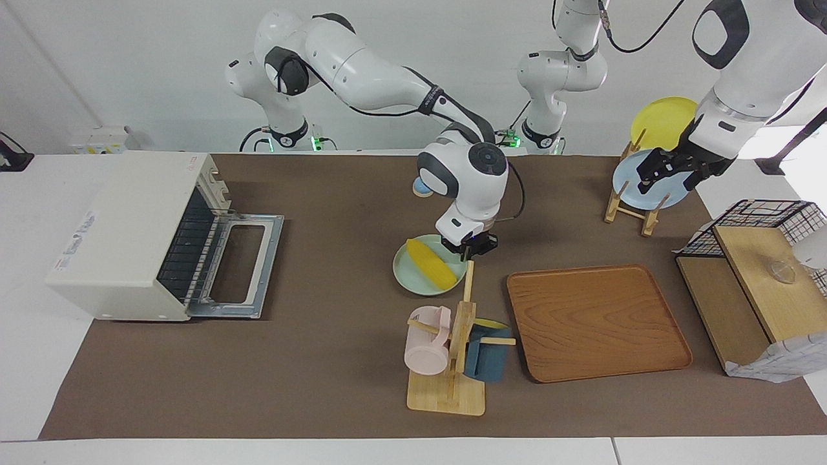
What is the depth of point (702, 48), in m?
0.578
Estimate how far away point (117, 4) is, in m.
1.422
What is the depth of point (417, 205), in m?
1.133
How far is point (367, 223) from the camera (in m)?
1.090
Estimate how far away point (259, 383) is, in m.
0.841
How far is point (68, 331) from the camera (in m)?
0.898
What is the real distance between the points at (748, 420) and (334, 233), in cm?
101.4
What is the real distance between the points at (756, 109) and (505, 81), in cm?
131.4
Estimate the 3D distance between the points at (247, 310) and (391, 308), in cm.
32.7
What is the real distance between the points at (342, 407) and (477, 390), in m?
0.282
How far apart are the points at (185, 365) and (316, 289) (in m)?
0.319
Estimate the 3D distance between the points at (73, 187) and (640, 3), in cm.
200.0
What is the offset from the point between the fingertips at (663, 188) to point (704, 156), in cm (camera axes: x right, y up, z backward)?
-1.6, 3.7, 12.7
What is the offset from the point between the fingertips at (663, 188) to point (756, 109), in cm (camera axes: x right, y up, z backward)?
-1.1, 8.4, 21.6
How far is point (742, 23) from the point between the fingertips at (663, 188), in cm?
30.4
